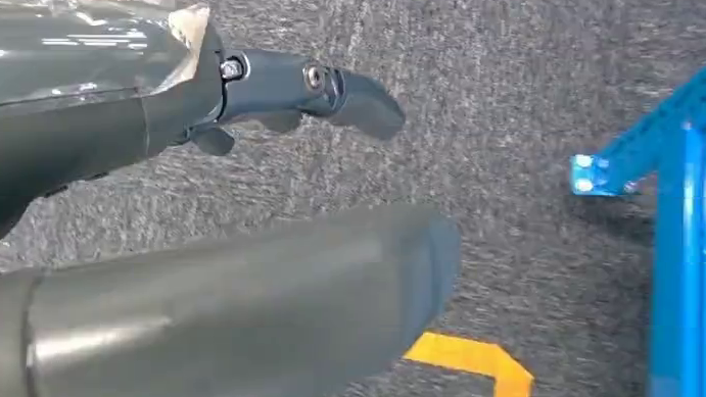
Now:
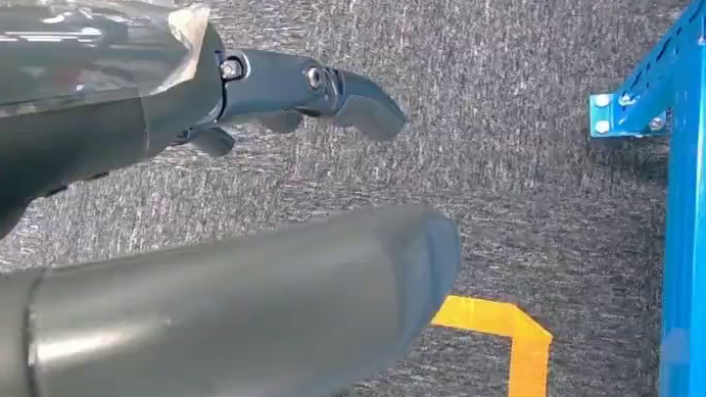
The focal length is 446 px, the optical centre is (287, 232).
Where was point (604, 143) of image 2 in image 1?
[581, 198]
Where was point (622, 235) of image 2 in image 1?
[596, 284]
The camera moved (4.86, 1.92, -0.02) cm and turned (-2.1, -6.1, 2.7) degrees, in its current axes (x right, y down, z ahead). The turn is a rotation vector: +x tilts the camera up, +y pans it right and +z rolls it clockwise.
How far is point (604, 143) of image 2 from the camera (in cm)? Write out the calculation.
Match in image 1: (581, 198)
Lens distortion: small
Without the rotation = (581, 198) rotated by (2.1, 6.1, -2.7) degrees = (653, 162)
Shift in x = 653 - 604 = 49 px
Pixels from centre = 653 - 287 = 366 px
Depth = (focal length · move right - pixels from centre · move ahead) / shift = (446 · 4.86 - 366 · (-0.02)) / 49 = (2167.56 - (-7.32)) / 49 = 2174.88 / 49 = 44.4 cm
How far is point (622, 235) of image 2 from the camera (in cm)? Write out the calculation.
Match in image 1: (596, 284)
Lens distortion: small
Without the rotation = (596, 284) rotated by (2.1, 6.1, -2.7) degrees = (673, 254)
Shift in x = 673 - 622 = 51 px
Pixels from centre = 673 - 287 = 386 px
Depth = (focal length · move right - pixels from centre · move ahead) / shift = (446 · 4.86 - 386 · (-0.02)) / 51 = (2167.56 - (-7.72)) / 51 = 2175.28 / 51 = 42.7 cm
